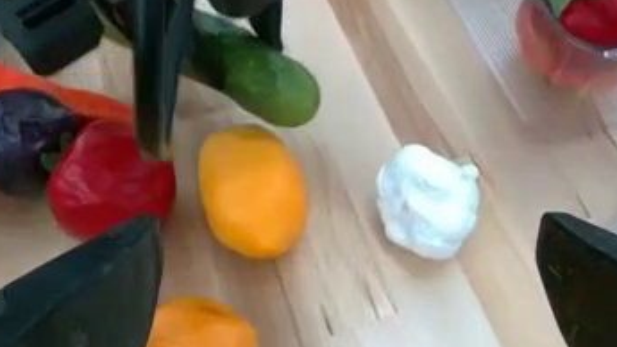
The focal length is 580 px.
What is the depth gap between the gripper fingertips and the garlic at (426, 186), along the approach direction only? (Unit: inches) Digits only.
7.0
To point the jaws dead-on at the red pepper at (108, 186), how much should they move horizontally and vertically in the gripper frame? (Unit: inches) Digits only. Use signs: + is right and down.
(-4.2, 2.7)
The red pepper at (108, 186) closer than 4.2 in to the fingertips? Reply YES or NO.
NO
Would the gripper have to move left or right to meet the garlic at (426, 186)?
right
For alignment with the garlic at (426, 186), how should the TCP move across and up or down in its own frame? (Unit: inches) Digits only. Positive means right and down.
(2.2, 2.8)
